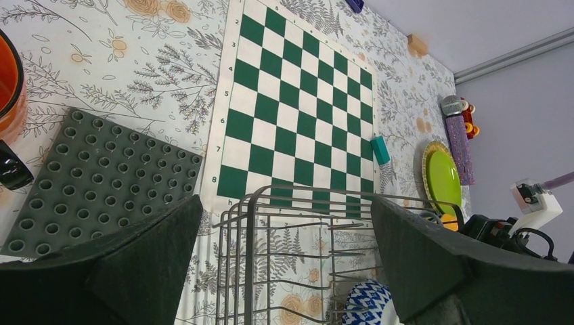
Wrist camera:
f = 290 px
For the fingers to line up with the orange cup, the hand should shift 0.166 m left.
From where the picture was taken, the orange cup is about 0.178 m away.
